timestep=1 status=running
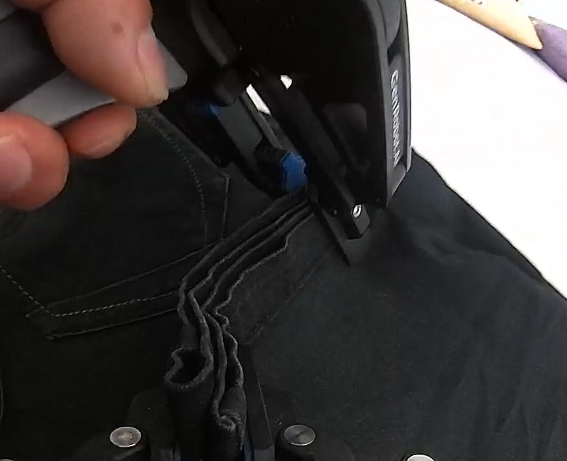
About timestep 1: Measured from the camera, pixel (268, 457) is 7.2 cm away.
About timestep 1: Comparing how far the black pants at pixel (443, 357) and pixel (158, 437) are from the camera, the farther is the black pants at pixel (443, 357).
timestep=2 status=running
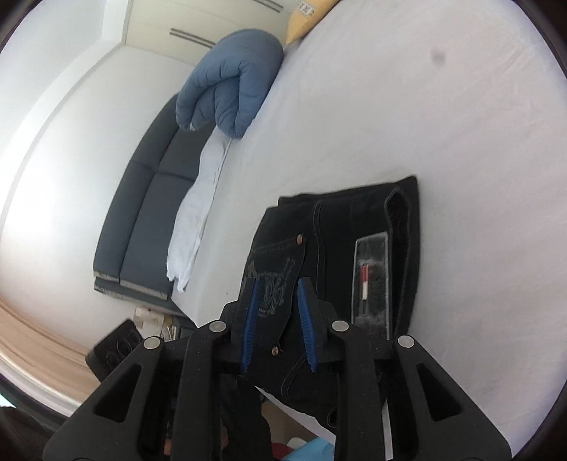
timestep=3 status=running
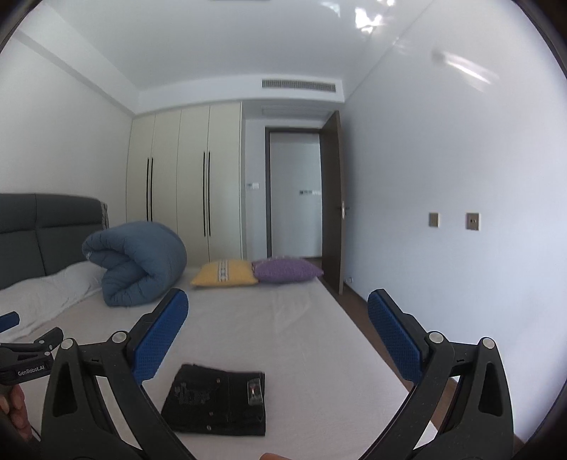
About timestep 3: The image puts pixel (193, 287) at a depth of 124.5 cm.
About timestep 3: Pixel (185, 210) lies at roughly 258.7 cm from the camera.
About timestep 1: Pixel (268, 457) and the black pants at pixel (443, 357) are 10.3 cm apart.
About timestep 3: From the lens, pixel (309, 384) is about 49.0 cm away.
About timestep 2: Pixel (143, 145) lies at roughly 151.0 cm from the camera.
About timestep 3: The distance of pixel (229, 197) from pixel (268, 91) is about 161.4 cm.
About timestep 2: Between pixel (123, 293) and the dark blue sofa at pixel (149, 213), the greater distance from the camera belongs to the dark blue sofa at pixel (149, 213).
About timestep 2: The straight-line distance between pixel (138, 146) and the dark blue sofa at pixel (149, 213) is 63.6 cm.
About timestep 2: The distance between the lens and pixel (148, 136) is 153.7 cm.
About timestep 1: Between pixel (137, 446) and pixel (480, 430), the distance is 13.1 cm.
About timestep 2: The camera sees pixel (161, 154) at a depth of 158.5 cm.
